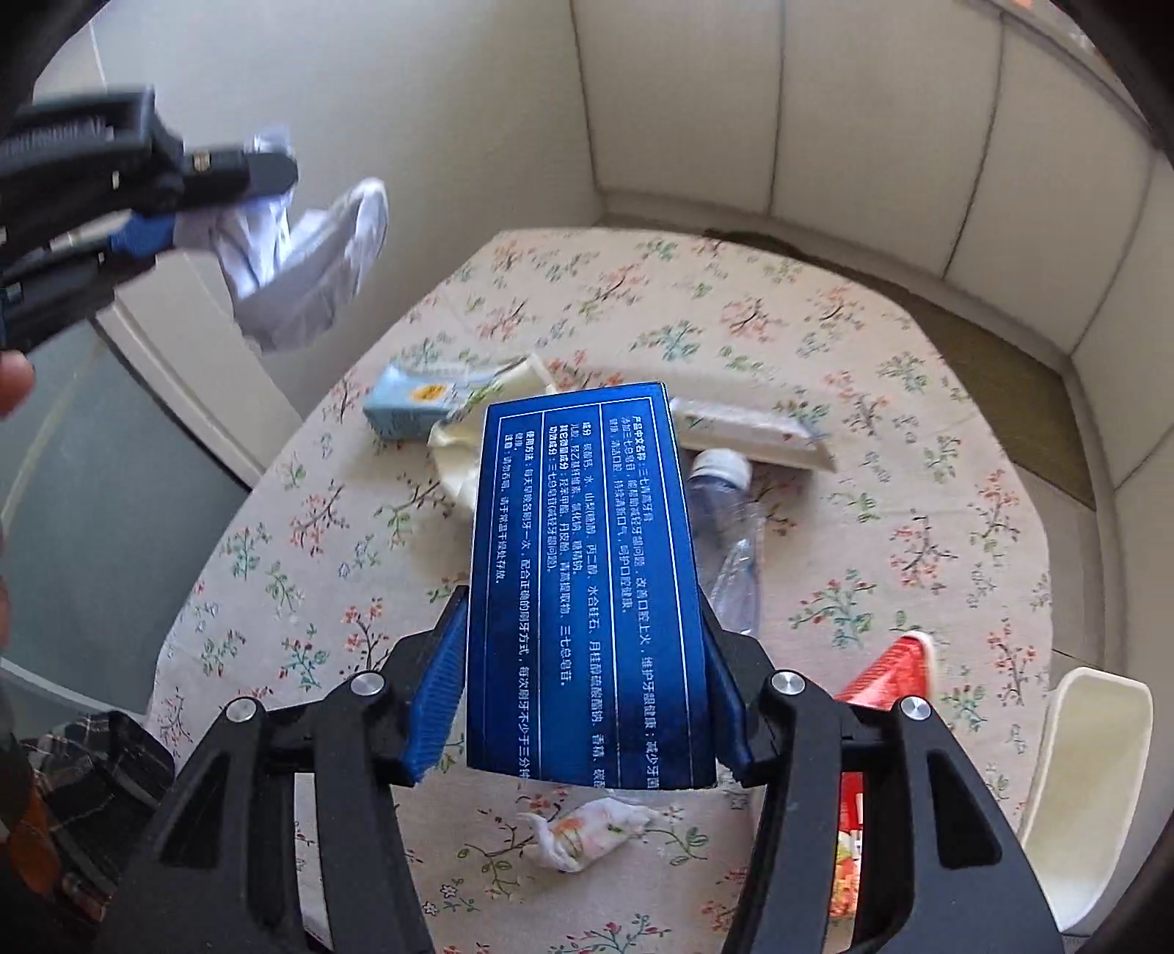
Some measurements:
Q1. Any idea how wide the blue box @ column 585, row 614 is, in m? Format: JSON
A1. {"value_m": 0.053}

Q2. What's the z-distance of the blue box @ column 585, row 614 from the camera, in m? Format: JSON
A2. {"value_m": 0.096}

